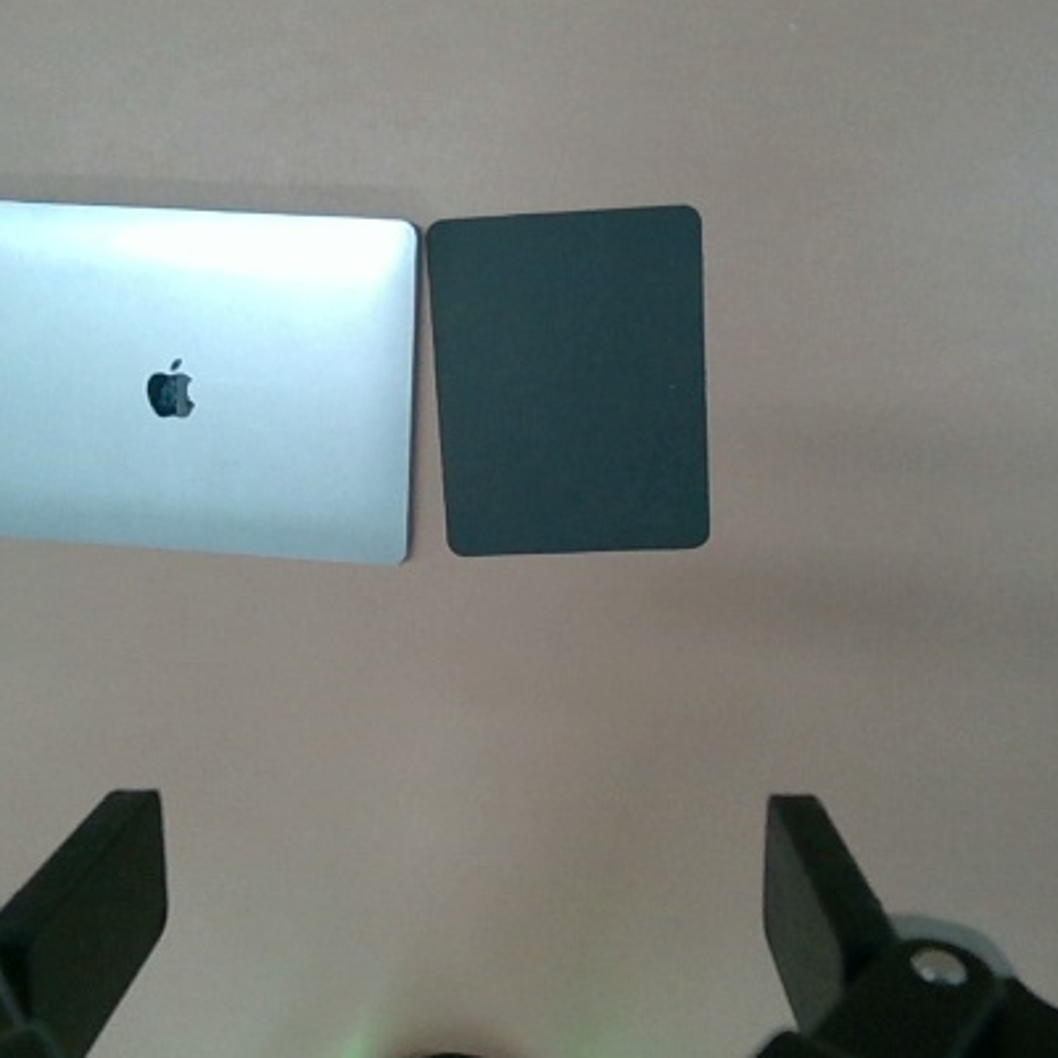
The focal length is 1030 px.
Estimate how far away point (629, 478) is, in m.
0.633
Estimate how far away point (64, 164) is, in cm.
62.0
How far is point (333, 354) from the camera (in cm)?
62.1
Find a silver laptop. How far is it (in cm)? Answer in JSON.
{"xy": [178, 381], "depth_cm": 63.1}
